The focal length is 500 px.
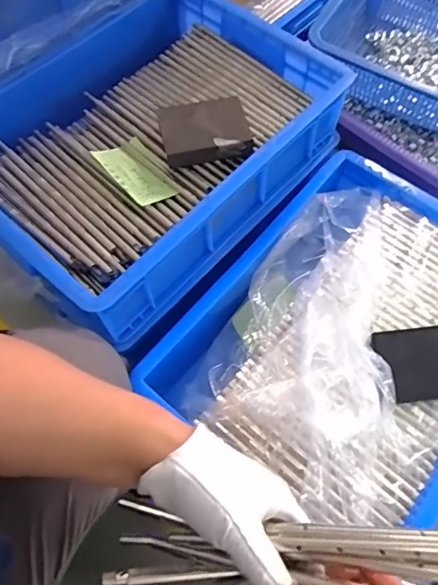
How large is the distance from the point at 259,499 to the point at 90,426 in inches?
4.56

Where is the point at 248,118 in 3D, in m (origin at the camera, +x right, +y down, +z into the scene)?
(0.034, -0.204, 0.564)

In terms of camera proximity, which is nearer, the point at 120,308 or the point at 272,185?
the point at 120,308

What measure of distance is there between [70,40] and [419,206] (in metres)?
0.475

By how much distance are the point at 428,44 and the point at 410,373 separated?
52.2 centimetres

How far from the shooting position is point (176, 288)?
1.819 ft

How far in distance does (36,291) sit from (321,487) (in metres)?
0.361

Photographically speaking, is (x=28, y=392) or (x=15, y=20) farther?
(x=15, y=20)

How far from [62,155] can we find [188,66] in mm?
196

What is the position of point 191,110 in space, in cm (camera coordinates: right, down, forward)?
(-3.1, -20.8, 54.9)

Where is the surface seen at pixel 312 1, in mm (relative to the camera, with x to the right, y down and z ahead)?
(155, -480, 776)

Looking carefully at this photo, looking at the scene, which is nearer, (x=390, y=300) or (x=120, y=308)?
(x=120, y=308)

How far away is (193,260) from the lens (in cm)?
56.0

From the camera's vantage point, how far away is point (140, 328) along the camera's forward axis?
1.750ft

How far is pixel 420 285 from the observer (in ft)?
1.871

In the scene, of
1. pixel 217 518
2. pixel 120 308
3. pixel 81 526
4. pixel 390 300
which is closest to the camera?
pixel 217 518

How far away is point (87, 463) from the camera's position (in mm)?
335

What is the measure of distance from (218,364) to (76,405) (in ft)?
0.746

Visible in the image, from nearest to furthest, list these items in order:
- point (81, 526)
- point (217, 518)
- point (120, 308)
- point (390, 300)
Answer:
point (217, 518) < point (81, 526) < point (120, 308) < point (390, 300)

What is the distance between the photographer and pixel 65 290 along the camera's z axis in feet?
1.466

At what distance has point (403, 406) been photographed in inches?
20.02

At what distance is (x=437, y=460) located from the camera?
0.492 metres

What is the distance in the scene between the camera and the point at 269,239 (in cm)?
58.0
